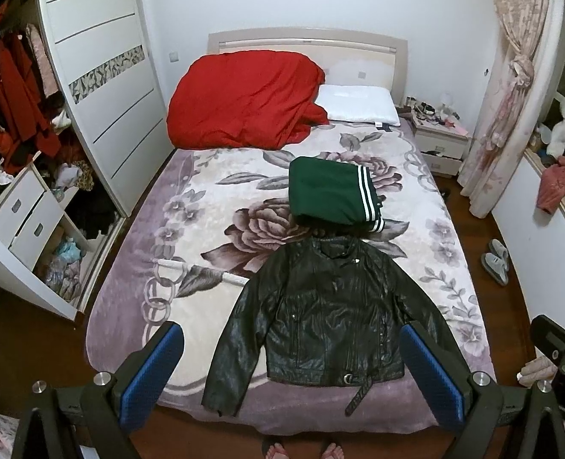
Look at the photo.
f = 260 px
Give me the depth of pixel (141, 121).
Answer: Roughly 1.89 metres.
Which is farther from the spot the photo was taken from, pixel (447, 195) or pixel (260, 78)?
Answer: Pixel (447, 195).
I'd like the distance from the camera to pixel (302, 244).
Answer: Roughly 1.00 metres.
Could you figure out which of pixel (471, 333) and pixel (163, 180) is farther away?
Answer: Pixel (163, 180).
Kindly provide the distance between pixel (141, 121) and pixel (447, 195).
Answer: Roughly 2.75 metres.
